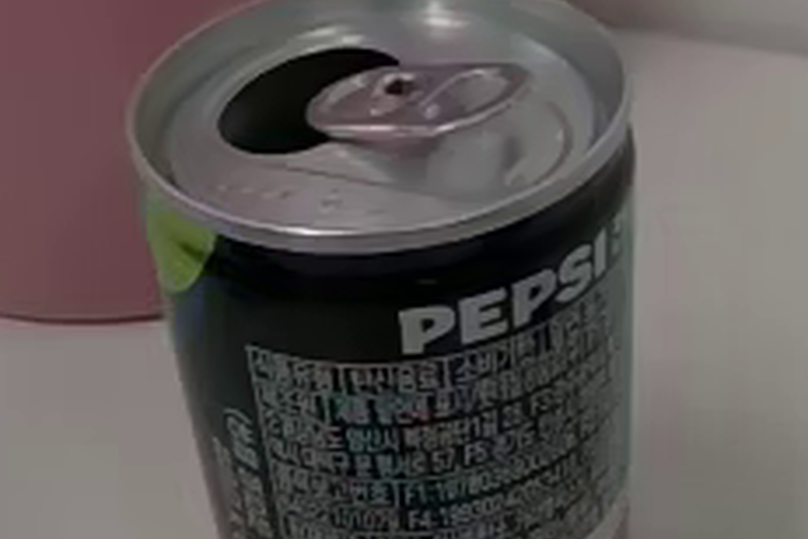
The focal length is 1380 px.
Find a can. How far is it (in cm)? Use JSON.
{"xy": [397, 281], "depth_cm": 12.7}
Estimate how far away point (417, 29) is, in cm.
15.9
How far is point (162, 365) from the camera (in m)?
0.268
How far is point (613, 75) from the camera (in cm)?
14.4
